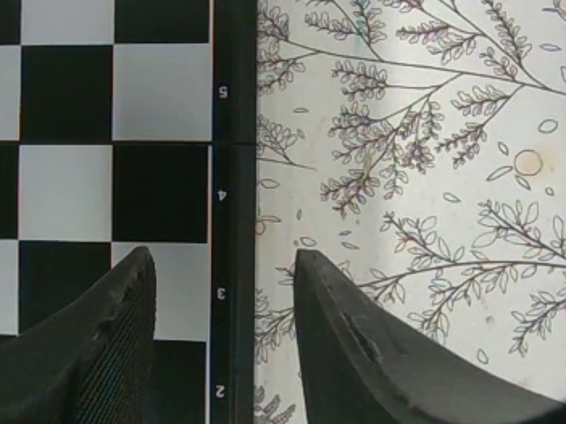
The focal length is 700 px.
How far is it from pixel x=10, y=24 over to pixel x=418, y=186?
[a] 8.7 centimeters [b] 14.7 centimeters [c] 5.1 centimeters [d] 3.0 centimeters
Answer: b
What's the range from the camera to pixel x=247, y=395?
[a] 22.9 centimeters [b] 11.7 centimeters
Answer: a
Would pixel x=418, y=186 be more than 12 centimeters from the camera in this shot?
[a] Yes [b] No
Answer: a
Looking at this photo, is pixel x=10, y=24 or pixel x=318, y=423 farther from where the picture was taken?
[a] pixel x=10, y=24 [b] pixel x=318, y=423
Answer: a
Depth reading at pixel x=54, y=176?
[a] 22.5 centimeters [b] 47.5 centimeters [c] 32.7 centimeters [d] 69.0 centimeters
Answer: a
